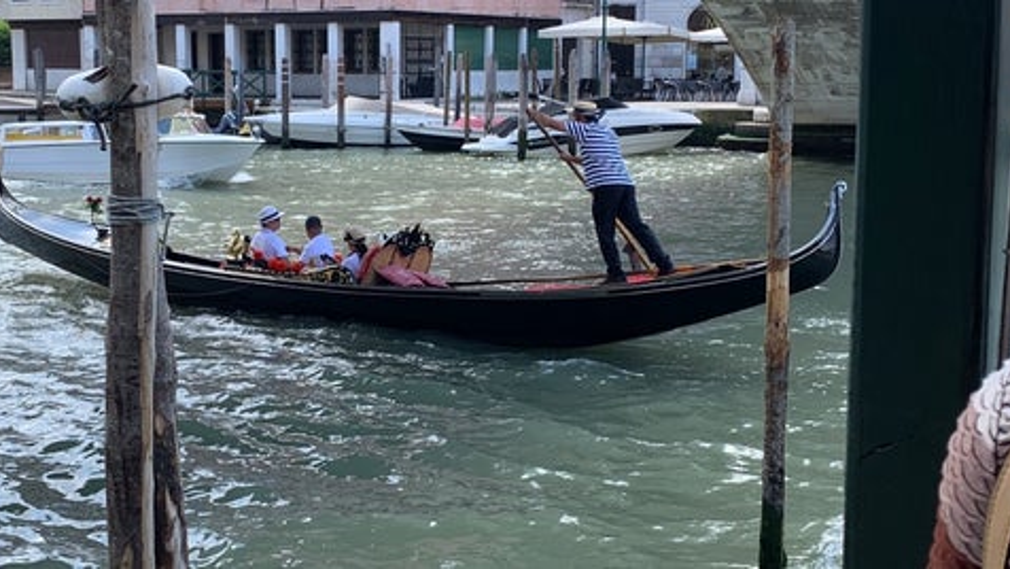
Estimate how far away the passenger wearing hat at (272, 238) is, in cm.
839.1
